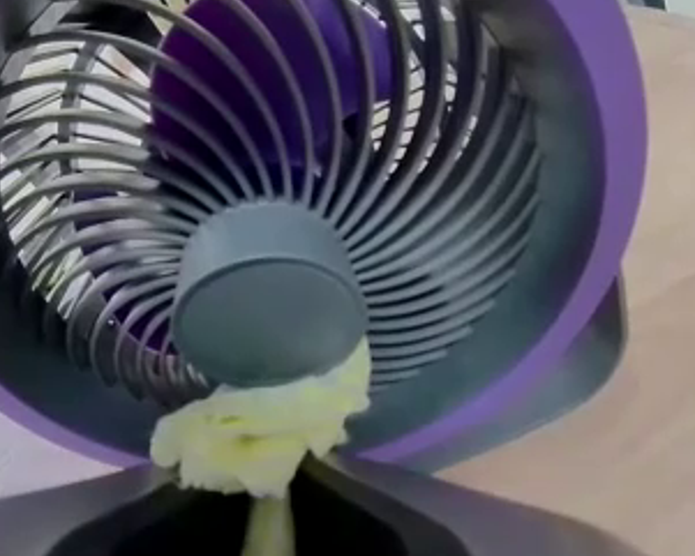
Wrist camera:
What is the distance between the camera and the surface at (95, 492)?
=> It's roughly 0.056 m from the lens.
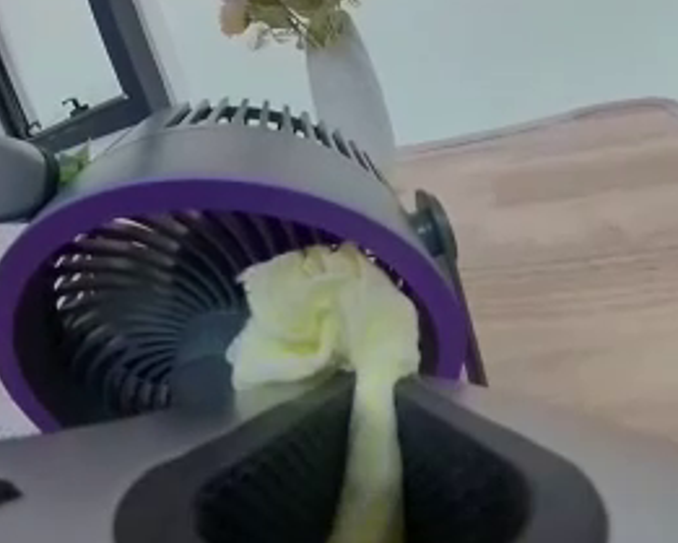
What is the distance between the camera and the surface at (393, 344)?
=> It's roughly 0.110 m from the lens.
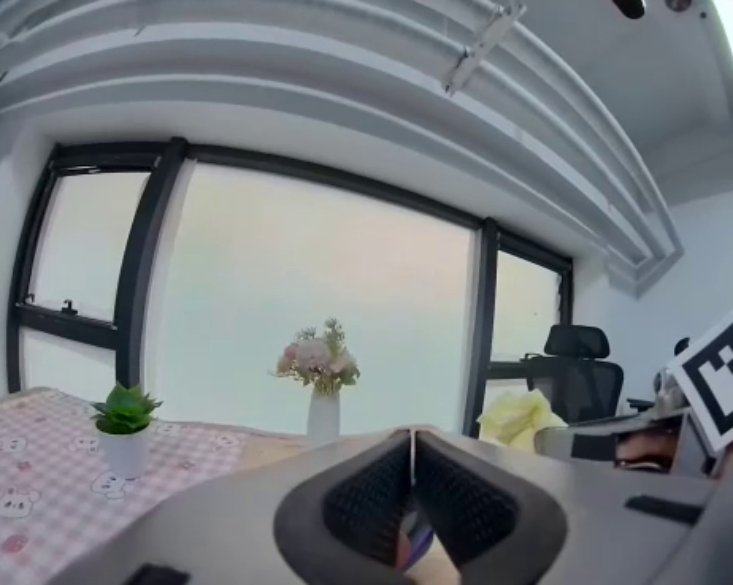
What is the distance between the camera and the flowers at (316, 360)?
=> It's roughly 0.446 m from the lens.
